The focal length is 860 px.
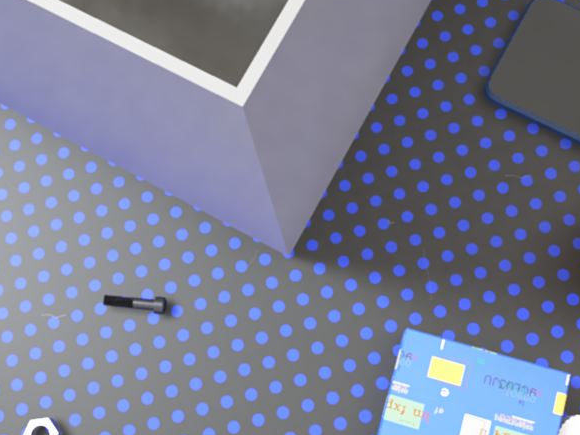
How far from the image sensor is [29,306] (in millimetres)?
456

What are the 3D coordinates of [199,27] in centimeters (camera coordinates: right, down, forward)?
(-5.2, -10.8, 48.6)

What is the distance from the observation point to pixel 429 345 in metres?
0.414

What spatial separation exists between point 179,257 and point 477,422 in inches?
6.79

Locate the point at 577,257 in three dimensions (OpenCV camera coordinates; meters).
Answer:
(0.147, 0.020, 0.446)

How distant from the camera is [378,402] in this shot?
0.434 m

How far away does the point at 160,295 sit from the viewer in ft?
1.488

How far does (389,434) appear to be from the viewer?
40.5 centimetres

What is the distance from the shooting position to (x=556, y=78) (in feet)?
1.511

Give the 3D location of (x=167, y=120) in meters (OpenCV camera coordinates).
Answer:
(-0.044, -0.035, 0.305)

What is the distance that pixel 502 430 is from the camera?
0.403 meters

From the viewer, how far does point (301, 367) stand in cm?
44.0

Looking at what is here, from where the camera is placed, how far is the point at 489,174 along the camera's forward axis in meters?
0.459
